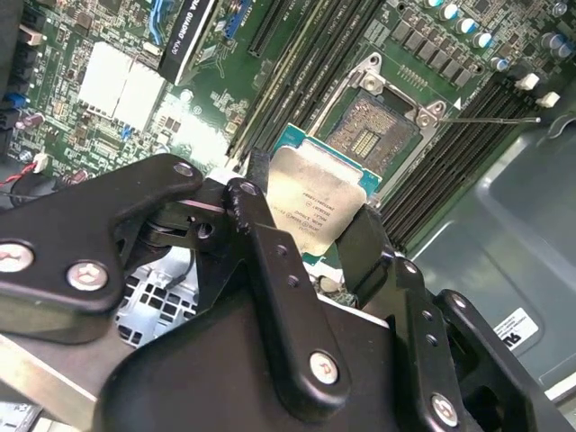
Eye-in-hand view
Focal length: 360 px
(1) Need depth of pixel (381, 58) from the camera. (Unit: m) Leave out the unit.
Solution: 0.228
(2) Tell me the distance between the camera and pixel (375, 203). (Unit: m) Leave out the unit.
Solution: 0.275
(3) From this vantage point, how far off is pixel (269, 127)? (Unit: m) Leave out the unit.
Solution: 0.246
(4) Which is further off, pixel (196, 223) or pixel (342, 285)?
Solution: pixel (342, 285)
(5) I need the actual distance from pixel (375, 203) to pixel (342, 285), not the on-screen one. (Unit: m) Leave out the unit.
Solution: 0.083
